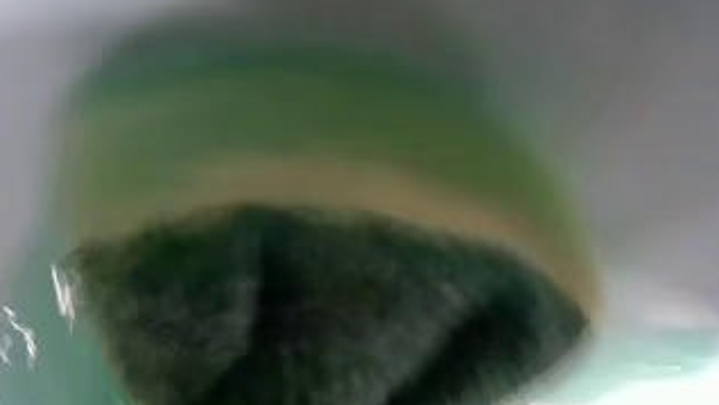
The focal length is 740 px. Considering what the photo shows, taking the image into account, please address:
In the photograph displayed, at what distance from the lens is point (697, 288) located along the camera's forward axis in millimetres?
126

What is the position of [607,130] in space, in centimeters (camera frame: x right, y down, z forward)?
(3.4, -1.0, 10.9)

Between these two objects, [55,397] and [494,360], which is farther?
[494,360]

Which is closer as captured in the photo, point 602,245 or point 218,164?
point 218,164

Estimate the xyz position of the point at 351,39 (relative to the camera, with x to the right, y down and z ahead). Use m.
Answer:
(-0.001, -0.020, 0.091)

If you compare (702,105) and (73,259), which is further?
(702,105)

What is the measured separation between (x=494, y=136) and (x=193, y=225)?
0.043m

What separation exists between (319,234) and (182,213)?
0.018 m

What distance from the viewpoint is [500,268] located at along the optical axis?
0.112m

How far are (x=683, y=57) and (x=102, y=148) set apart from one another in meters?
0.079

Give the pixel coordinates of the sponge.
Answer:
[315, 263]

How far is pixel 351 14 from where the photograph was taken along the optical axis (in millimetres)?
90

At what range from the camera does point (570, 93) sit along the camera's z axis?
105 millimetres

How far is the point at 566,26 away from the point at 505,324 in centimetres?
4.5

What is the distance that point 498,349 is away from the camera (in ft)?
0.389

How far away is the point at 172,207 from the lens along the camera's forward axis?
9.1 cm

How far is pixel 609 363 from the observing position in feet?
0.420

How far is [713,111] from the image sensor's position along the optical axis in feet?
0.368
